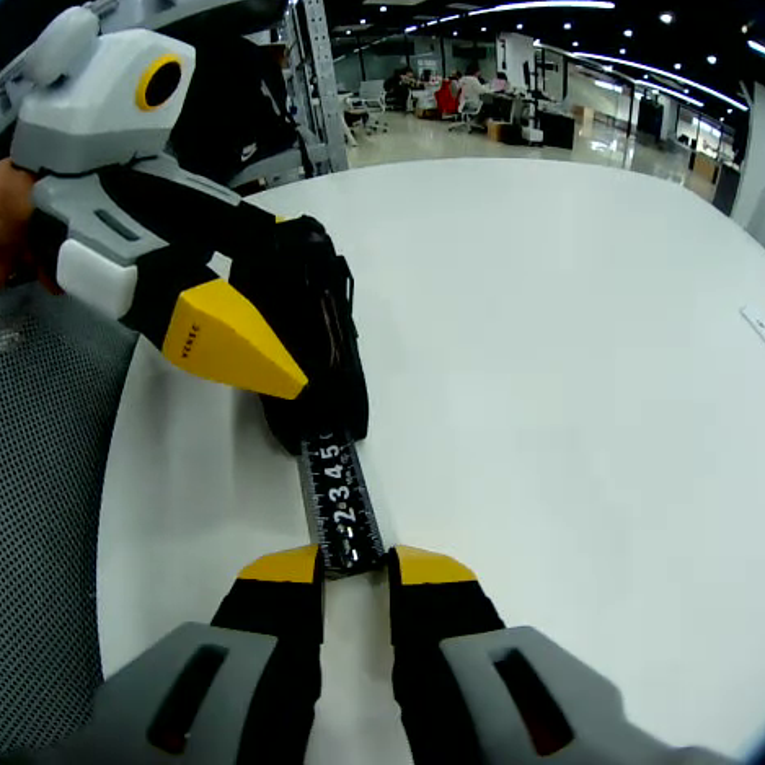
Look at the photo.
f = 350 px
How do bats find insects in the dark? Many bats make high-pitched calls and listen for the echoes.
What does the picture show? Gripper jaws with yellow tips hold the end of a black ruler-like strip that sticks out of a black pouch on a white table, with a second gripper at the pouch and an office behind.
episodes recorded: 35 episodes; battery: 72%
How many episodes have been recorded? 35 episodes
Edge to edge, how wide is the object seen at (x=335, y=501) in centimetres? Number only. 2.4
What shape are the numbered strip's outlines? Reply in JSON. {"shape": "rectangle"}
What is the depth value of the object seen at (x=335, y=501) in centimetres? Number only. 12.4
